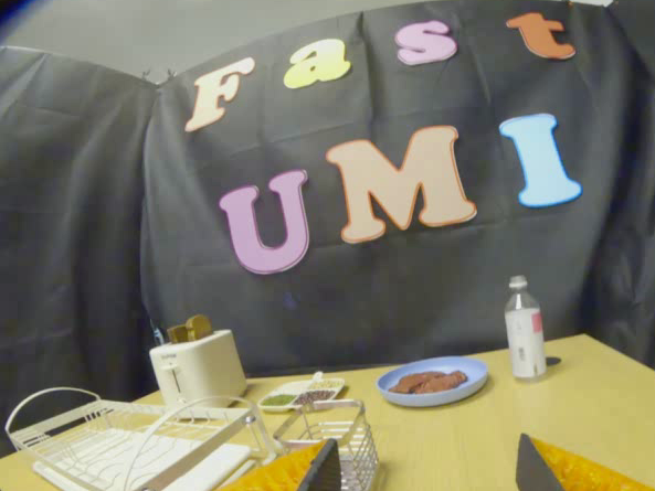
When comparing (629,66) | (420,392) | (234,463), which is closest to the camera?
(234,463)

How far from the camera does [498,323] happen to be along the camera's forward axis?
2.616 feet

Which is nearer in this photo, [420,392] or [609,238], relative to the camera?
[420,392]

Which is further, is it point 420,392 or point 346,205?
point 346,205

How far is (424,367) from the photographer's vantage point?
64.5cm

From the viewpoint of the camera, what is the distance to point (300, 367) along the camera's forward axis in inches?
39.53

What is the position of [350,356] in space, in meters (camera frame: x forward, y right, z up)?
(0.958, 0.055, -0.350)

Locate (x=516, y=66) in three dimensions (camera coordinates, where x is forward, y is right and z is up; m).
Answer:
(0.858, 0.493, 0.652)

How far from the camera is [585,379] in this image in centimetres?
40.9

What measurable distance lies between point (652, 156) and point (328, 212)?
0.908m

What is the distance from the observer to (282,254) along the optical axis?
104.8 cm

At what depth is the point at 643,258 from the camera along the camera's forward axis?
0.635 meters

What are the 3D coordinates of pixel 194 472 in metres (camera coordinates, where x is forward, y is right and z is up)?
(0.367, -0.206, -0.318)

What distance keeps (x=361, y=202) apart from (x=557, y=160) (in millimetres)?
537

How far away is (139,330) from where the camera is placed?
1.076 m

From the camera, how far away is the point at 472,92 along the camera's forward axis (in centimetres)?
90.3

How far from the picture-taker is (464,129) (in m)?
0.901

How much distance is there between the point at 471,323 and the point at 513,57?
3.049 ft

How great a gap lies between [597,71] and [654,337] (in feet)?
2.960

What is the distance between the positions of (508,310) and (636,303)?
17.88 inches

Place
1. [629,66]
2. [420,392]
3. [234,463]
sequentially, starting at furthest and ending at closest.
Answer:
1. [629,66]
2. [420,392]
3. [234,463]

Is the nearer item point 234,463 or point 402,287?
point 234,463

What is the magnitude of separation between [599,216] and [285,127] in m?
0.941
